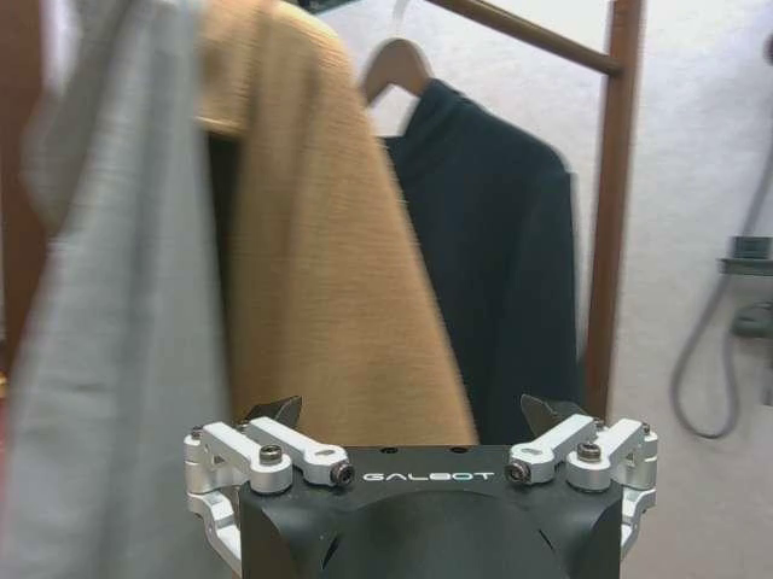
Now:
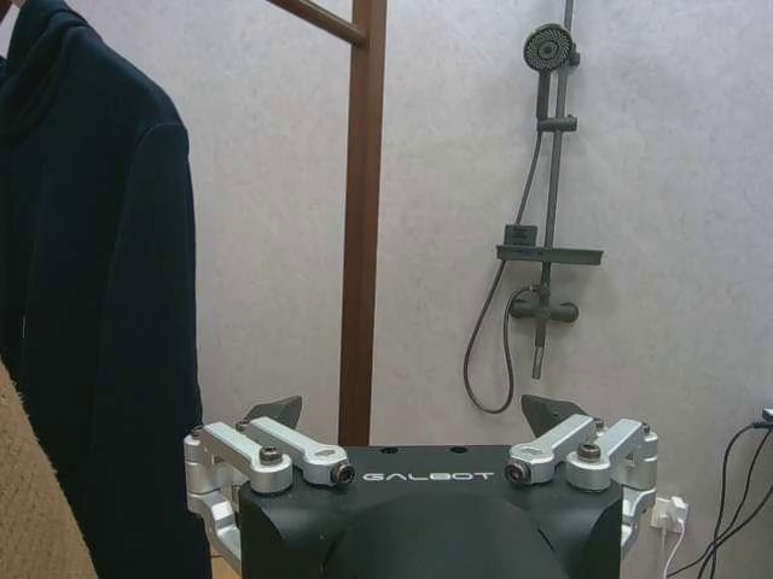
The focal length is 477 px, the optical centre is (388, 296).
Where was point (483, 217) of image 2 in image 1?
[701, 229]
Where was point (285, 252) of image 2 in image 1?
hidden
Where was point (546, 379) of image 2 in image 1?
out of view
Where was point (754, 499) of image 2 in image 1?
out of view
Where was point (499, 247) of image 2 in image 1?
[724, 261]
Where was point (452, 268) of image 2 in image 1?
[662, 282]
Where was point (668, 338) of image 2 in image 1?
out of view
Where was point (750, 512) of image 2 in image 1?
out of view
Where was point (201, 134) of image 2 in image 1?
hidden
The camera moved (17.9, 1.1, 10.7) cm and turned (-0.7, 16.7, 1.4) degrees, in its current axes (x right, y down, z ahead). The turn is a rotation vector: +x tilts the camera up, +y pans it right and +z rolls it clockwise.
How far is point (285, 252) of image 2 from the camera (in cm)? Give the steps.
In image 1: hidden, so can't triangulate
Depth ≈ 167.4 cm
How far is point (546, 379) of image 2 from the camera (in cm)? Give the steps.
In image 1: out of view, so can't triangulate
Depth ≈ 142.5 cm
